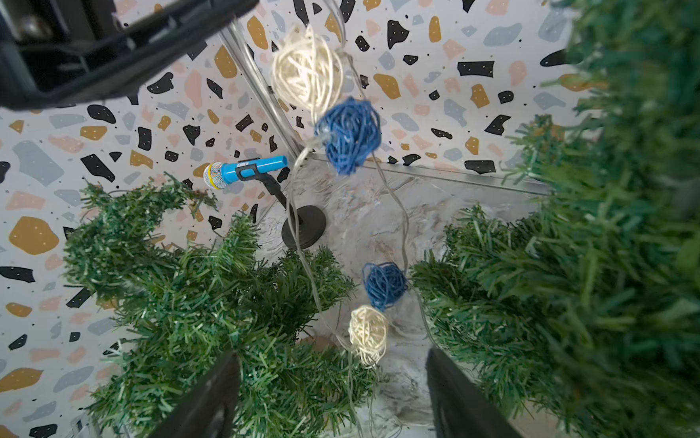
* **point column 520, row 428 distance from lens (cm):** 33
* **depth of point column 169, row 37 (cm):** 8
* **point column 330, row 298 → point column 169, row 37 length (cm):** 28
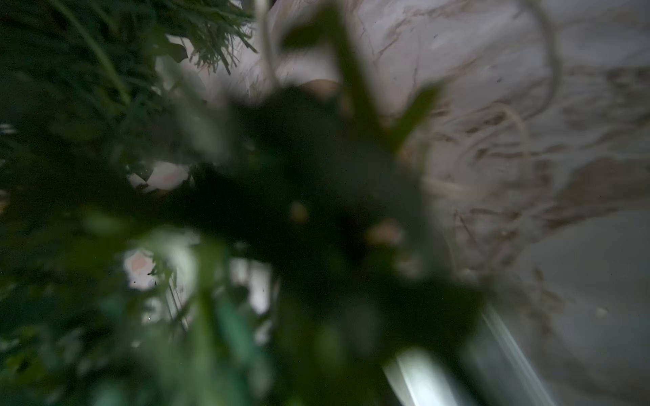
* **point column 450, row 113 distance from lens (cm):** 13
* **depth of point column 292, row 386 (cm):** 6
* **point column 292, row 386 → point column 450, row 113 length (cm):** 14
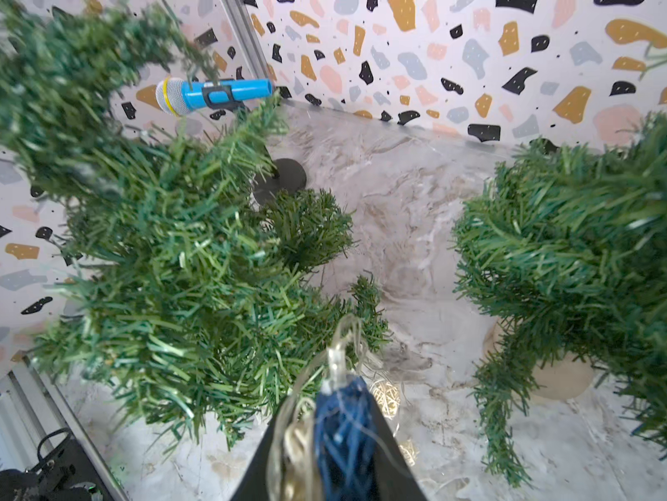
* **point column 483, row 176 distance from lens (cm):** 49
* **depth of point column 28, row 313 (cm):** 49
* **point column 158, row 473 → point column 483, row 176 length (cm):** 64
